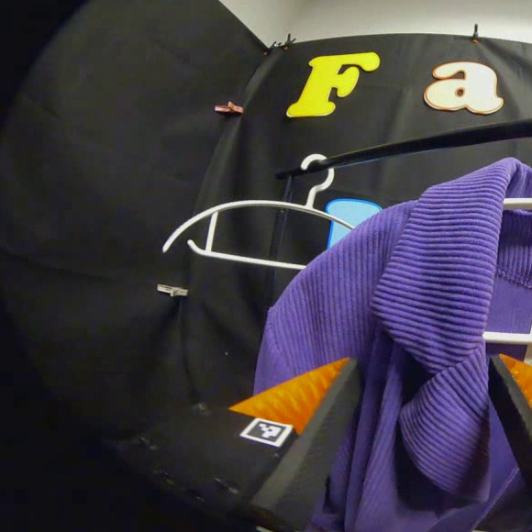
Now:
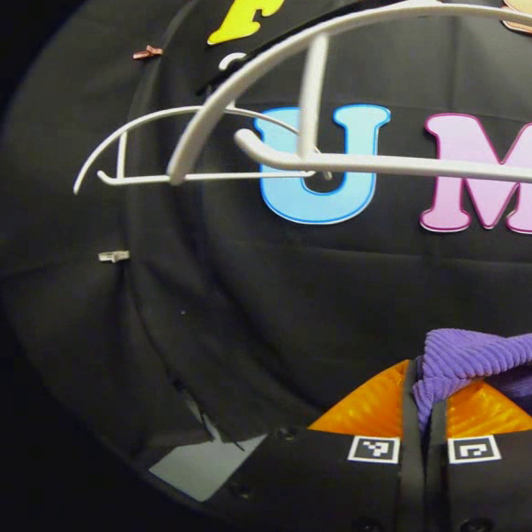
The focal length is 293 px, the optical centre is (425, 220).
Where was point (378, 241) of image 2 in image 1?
hidden
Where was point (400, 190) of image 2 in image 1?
hidden
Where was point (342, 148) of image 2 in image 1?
hidden
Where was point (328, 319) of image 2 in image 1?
hidden
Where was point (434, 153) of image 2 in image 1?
hidden
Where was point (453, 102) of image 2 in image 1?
hidden
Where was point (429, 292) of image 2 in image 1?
hidden
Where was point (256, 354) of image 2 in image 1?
hidden
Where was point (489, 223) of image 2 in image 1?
hidden
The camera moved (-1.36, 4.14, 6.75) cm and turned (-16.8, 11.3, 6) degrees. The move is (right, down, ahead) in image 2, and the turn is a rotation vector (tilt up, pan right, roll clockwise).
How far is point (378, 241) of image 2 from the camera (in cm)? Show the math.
Same point in image 1: hidden, so can't triangulate
Estimated depth ≈ 61.3 cm
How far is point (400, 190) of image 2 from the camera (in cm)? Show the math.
Same point in image 1: hidden, so can't triangulate
Estimated depth ≈ 60.2 cm
